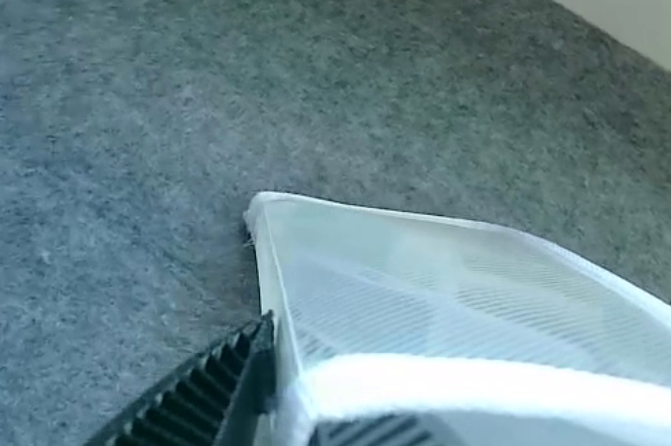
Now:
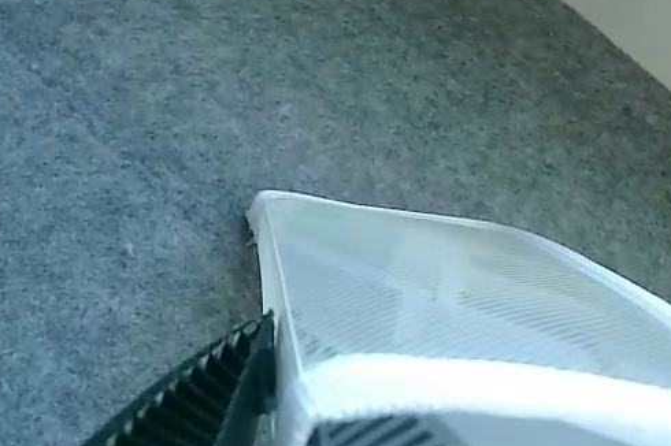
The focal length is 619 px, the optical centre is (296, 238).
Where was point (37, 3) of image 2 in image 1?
out of view
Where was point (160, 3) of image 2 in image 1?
[42, 3]
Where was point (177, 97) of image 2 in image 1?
[73, 96]
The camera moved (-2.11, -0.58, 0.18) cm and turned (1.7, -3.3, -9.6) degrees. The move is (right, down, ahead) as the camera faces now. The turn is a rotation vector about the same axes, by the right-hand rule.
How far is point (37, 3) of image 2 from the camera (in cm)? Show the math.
Same point in image 1: out of view, so can't triangulate
Depth: about 33.8 cm
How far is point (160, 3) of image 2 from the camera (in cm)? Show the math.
Same point in image 1: (42, 3)
Lens distortion: small
Without the rotation = (42, 3) rotated by (-1.7, 3.3, 9.6) degrees = (125, -7)
Parallax in x = 125 - 160 = -35 px
Pixels from centre = 125 - 296 = -171 px
Depth = (focal length * move right - pixels from centre * move ahead) / parallax = (619 * (-2.11) - (-171) * 0.18) / (-35) = (-1306.09 - (-30.78)) / (-35) = -1275.31 / (-35) = 36.4 cm
